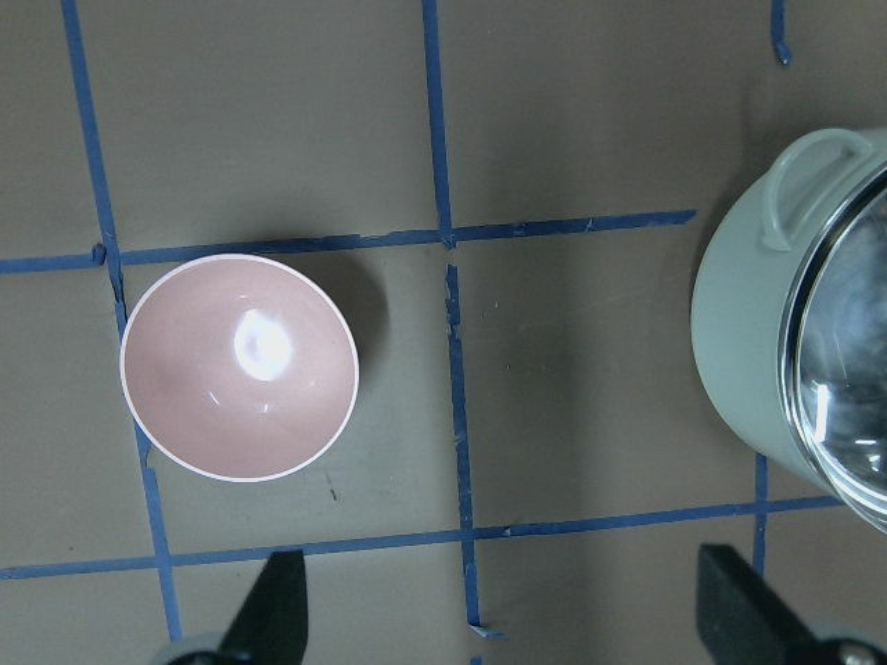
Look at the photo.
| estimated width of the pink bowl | 147 mm |
